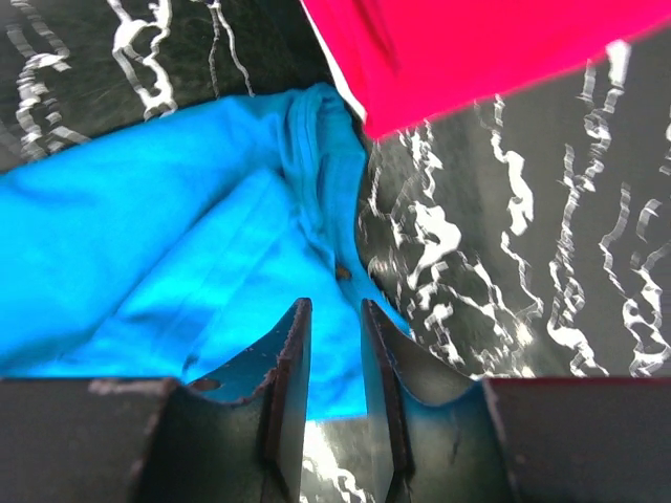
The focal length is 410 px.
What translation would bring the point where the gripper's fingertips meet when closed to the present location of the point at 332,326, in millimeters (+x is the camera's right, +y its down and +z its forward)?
(-3, 26, 113)

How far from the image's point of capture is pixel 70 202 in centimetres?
22.4

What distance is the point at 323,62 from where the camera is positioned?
0.206 meters

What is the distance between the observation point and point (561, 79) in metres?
0.217

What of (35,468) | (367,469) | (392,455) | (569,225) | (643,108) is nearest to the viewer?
(35,468)

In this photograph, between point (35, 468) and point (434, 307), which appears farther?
point (434, 307)

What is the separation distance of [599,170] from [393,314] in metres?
0.152

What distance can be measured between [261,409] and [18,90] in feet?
0.759

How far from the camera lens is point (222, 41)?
0.654 ft

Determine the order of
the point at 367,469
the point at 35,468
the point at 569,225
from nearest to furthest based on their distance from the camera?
the point at 35,468
the point at 569,225
the point at 367,469

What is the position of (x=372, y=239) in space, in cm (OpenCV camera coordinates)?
(2.0, -1.0, 25.5)

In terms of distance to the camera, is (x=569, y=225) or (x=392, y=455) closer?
(x=392, y=455)

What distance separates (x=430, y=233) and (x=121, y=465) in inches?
9.39

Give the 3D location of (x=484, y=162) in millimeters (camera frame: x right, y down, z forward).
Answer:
(84, -54, 236)

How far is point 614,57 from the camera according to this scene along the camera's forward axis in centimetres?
21.3

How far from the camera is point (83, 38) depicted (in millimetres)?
195

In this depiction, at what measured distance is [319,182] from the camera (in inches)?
9.09

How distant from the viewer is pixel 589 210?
0.835 feet

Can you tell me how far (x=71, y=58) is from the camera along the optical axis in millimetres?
199

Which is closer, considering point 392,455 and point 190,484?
point 190,484

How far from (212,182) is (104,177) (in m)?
0.057

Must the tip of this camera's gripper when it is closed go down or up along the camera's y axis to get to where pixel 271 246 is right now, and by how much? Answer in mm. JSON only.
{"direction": "up", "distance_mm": 25}

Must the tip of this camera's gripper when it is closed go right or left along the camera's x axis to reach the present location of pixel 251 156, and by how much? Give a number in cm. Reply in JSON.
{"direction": "left", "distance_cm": 4.5}

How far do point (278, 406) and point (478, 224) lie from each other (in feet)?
0.682

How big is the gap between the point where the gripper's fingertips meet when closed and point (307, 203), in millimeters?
83

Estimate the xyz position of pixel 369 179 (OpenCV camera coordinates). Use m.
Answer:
(0.017, -0.044, 0.237)

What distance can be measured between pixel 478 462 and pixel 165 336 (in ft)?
0.787
